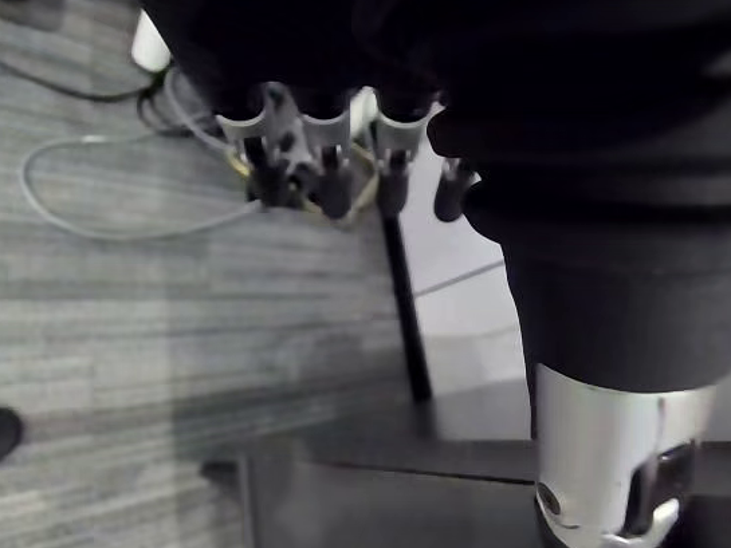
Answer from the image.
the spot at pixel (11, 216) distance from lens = 52.0cm
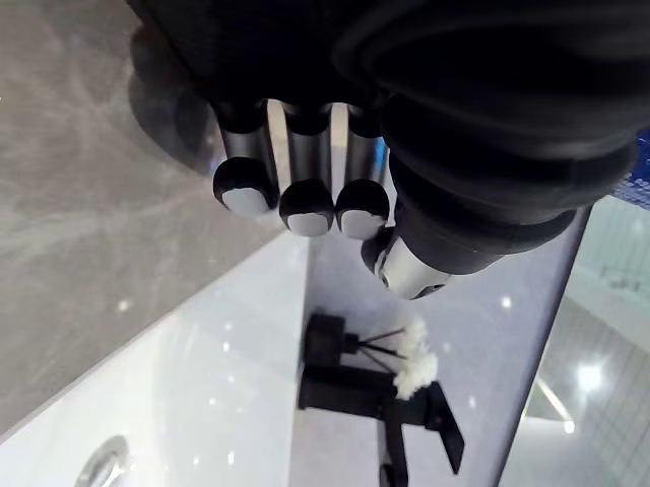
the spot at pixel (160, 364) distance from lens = 24.5cm
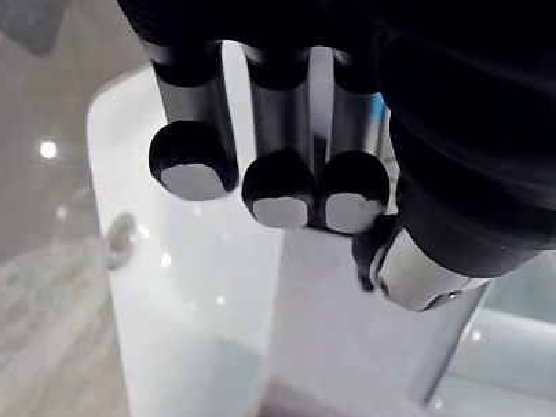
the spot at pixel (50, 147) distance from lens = 15.1cm
